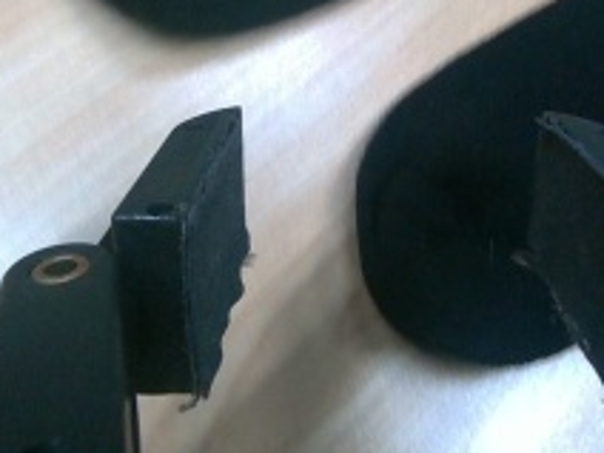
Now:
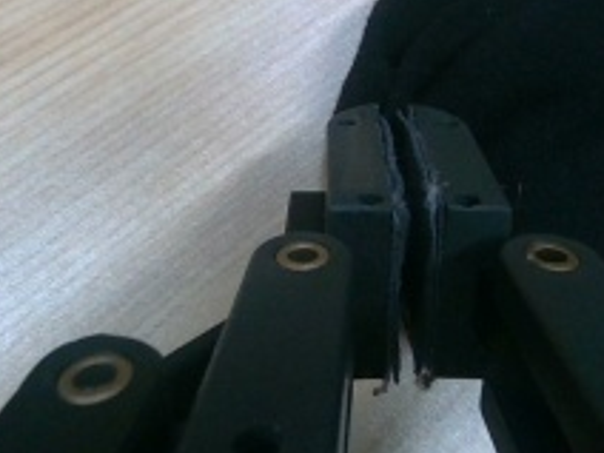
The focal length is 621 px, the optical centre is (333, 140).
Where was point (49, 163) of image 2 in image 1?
out of view
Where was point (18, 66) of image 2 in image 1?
out of view
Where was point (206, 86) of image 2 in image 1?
out of view
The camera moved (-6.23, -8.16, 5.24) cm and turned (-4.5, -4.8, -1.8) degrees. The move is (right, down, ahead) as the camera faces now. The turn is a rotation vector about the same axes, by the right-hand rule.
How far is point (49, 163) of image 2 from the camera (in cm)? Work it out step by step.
In image 1: out of view, so can't triangulate
Depth by eye ~ 11.3 cm
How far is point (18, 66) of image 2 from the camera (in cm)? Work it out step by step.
In image 1: out of view, so can't triangulate
Depth by eye ~ 12.0 cm
